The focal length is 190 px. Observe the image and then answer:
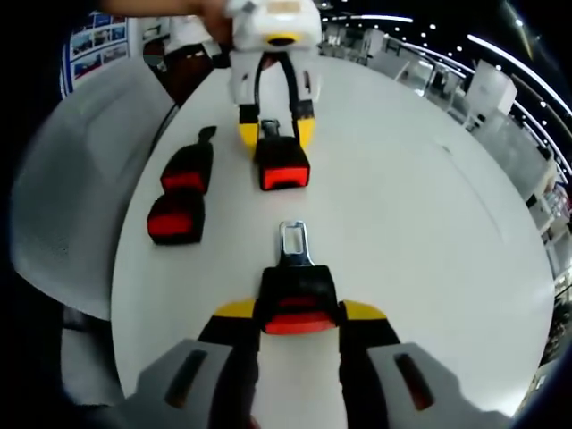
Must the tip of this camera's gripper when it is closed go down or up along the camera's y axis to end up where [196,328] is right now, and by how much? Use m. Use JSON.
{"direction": "down", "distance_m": 0.022}

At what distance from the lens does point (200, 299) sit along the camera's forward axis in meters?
0.125

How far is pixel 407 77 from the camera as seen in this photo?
135.44 inches

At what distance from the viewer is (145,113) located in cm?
23.3

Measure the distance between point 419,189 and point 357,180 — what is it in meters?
0.097

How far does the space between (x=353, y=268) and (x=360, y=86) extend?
0.668 metres

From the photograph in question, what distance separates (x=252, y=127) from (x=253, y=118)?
1.0cm

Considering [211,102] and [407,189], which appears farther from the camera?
[211,102]

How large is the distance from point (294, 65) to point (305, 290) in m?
0.203

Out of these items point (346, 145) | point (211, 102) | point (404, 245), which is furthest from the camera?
point (211, 102)

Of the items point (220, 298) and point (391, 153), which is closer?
point (220, 298)

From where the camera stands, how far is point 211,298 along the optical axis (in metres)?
0.127

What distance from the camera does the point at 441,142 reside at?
336 millimetres

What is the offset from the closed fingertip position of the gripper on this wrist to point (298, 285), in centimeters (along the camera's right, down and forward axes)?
(0.1, -2.0, -1.4)

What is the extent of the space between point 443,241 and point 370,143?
0.186m

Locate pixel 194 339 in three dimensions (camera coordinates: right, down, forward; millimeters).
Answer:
(-73, 91, 106)

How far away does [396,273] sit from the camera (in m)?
0.147

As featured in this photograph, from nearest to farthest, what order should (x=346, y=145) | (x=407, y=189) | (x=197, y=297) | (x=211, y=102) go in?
1. (x=197, y=297)
2. (x=407, y=189)
3. (x=346, y=145)
4. (x=211, y=102)

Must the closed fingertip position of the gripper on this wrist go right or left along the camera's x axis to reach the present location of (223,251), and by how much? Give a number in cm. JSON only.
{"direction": "left", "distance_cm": 6.1}

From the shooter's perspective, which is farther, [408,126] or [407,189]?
[408,126]

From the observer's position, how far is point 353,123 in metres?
0.305

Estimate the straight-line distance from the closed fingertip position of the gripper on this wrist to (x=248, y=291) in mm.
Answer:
38

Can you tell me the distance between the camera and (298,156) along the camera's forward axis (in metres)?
0.182

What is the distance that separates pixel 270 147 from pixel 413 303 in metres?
0.210

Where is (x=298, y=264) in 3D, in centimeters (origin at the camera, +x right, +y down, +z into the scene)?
(0.5, 3.4, 13.5)

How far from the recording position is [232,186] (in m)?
0.193

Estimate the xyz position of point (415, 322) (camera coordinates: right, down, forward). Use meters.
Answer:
(0.108, 0.091, 0.119)
